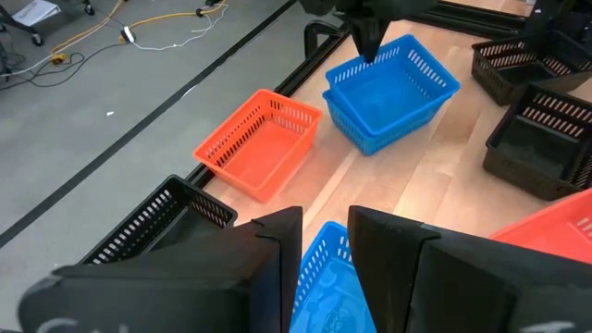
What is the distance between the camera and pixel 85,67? Roughly 81.9 inches.
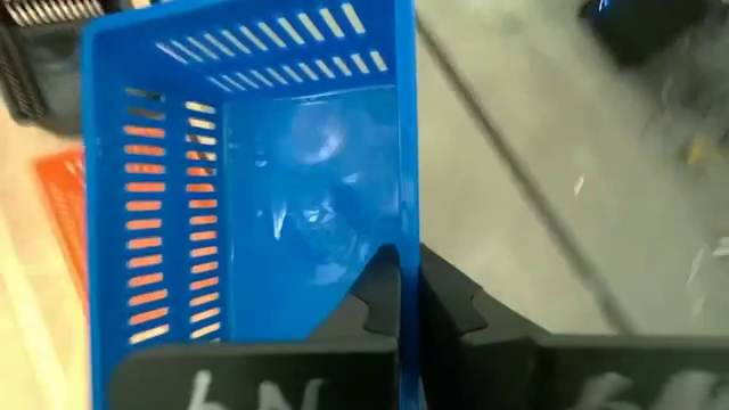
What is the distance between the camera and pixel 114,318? Roughly 5.0 inches.
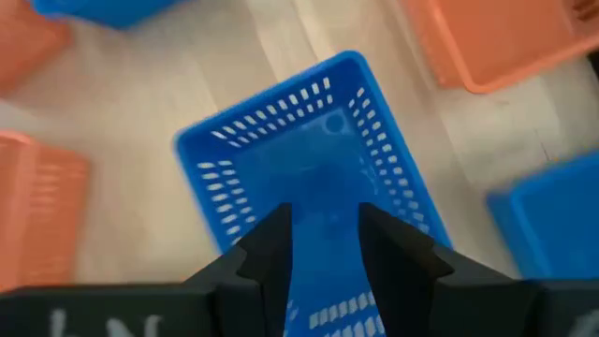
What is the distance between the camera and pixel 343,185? Roughly 8.2 inches.
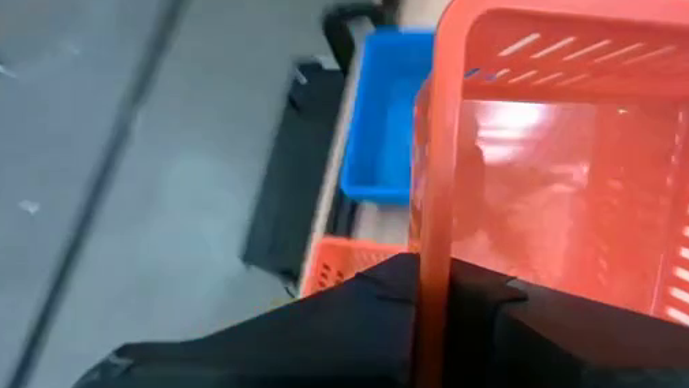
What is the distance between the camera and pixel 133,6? Roughly 77.3 inches.
